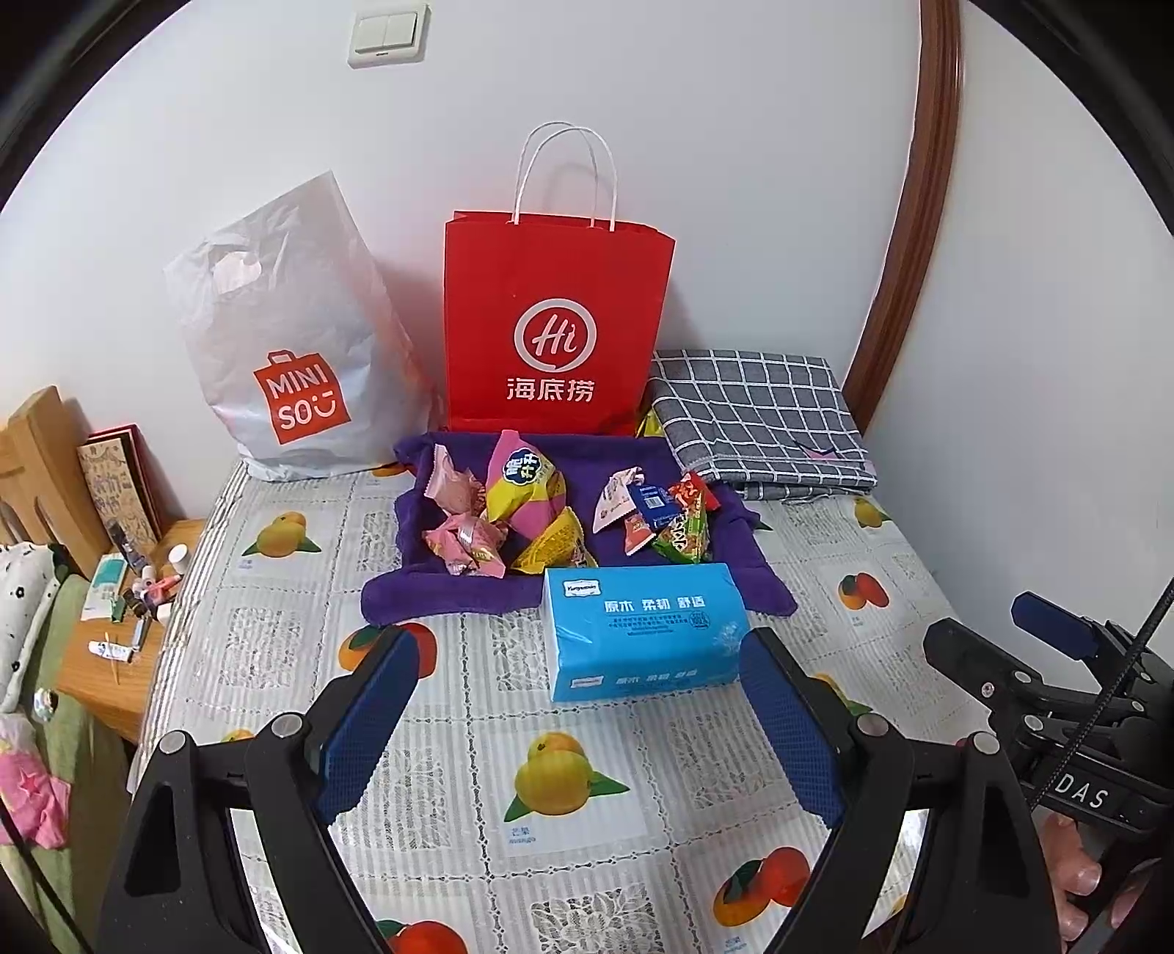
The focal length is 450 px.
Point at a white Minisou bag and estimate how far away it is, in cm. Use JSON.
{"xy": [294, 346], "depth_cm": 34.0}
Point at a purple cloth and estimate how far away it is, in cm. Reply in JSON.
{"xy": [441, 595], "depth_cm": 34.9}
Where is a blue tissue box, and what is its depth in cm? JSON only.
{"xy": [643, 632], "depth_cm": 30.8}
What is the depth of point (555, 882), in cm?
21.7
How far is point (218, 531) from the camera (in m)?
0.376
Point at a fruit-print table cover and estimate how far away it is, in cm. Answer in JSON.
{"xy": [456, 705], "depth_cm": 30.6}
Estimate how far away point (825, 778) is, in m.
0.063
